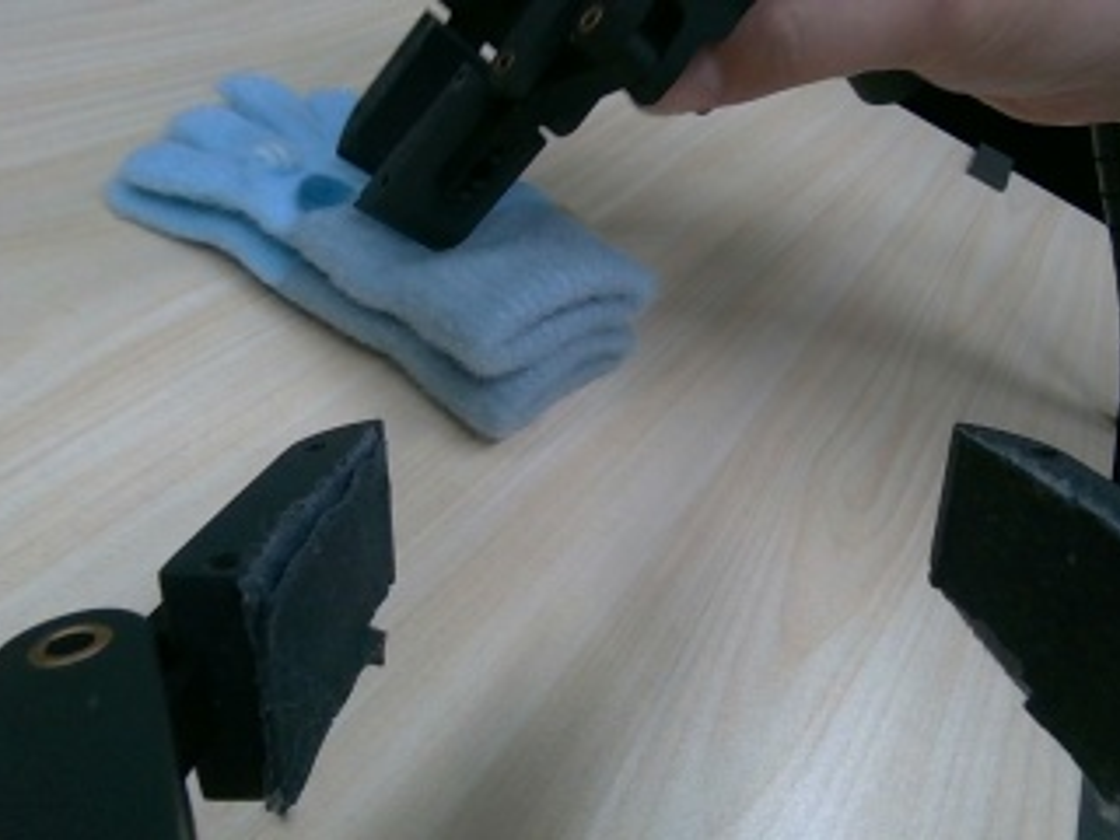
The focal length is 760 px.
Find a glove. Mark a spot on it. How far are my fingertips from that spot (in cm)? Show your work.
Where the fingertips would meet: pixel (663, 470), depth ~ 11.4 cm
Glove: pixel (526, 316), depth ~ 17.0 cm
Forward = object depth - fingertip depth = 17.0 - 11.4 = 5.6 cm
Right of the fingertips ~ -2.6 cm
Down from the fingertips ~ -3.1 cm
Distance = sqrt(forward**2 + right**2 + down**2) = sqrt(5.6**2 + (-2.6)**2 + (-3.1)**2) = 6.9 cm
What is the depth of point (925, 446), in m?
0.227
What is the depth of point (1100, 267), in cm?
35.3
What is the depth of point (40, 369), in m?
0.156
